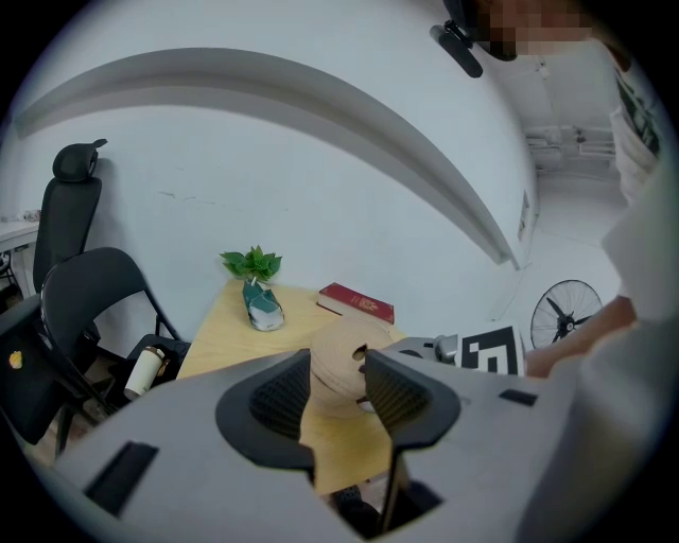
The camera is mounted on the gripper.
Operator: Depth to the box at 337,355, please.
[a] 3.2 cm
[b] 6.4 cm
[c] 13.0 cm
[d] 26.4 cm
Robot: [d] 26.4 cm
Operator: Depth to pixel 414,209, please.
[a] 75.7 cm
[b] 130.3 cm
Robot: [a] 75.7 cm
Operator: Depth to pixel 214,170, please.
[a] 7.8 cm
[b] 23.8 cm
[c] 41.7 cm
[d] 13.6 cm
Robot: [c] 41.7 cm
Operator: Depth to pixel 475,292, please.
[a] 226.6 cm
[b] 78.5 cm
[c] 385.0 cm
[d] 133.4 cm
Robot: [d] 133.4 cm
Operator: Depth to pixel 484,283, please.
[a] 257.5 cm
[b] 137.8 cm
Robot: [b] 137.8 cm
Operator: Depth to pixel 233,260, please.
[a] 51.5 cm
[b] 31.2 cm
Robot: [a] 51.5 cm
